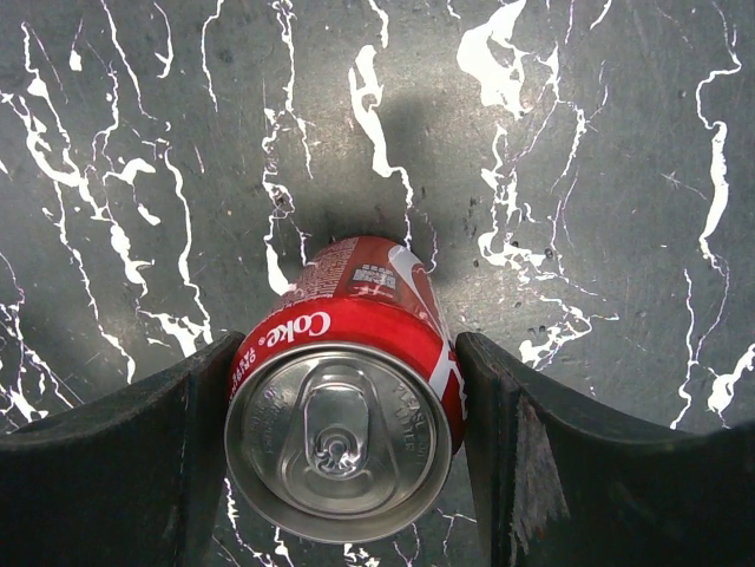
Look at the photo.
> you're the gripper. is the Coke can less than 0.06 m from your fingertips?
yep
